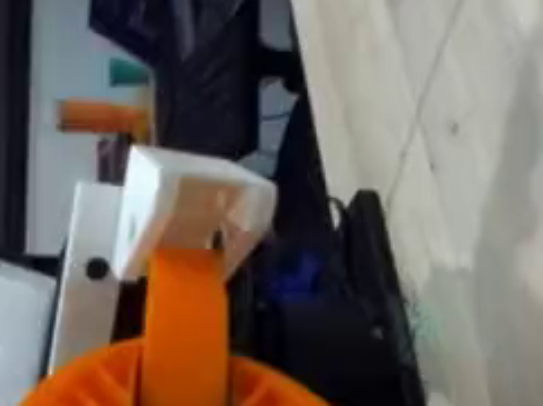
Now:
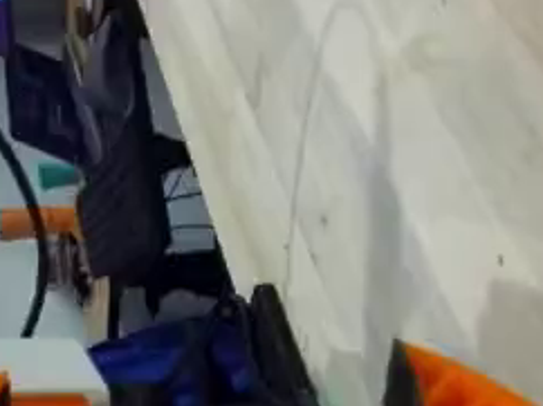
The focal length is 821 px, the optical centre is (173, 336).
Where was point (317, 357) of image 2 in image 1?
[415, 268]
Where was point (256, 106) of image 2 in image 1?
[396, 7]
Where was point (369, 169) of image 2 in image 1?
[522, 77]
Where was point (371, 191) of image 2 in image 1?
[519, 100]
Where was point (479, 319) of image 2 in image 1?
out of view
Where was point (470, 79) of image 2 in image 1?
out of view
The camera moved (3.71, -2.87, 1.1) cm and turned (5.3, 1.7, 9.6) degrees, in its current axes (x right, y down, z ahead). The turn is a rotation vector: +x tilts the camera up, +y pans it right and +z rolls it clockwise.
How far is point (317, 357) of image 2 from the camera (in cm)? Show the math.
Same point in image 1: (415, 268)
Lens distortion: small
Without the rotation = (415, 268) rotated by (-5.3, -1.7, -9.6) degrees = (379, 307)
Disparity in x = 379 - 317 = 62 px
Pixels from centre = 379 - 173 = 206 px
Depth = (focal length × move right - pixels from centre × move ahead) / disparity = (821 × 3.71 - 206 × 1.1) / 62 = (3045.91 - 226.6) / 62 = 2819.31 / 62 = 45.5 cm
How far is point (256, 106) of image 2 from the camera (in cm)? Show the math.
Same point in image 1: (396, 7)
Lens distortion: small
Without the rotation = (396, 7) rotated by (-5.3, -1.7, -9.6) degrees = (314, 65)
Disparity in x = 314 - 256 = 58 px
Pixels from centre = 314 - 173 = 141 px
Depth = (focal length × move right - pixels from centre × move ahead) / disparity = (821 × 3.71 - 141 × 1.1) / 58 = (3045.91 - 155.1) / 58 = 2890.81 / 58 = 49.8 cm
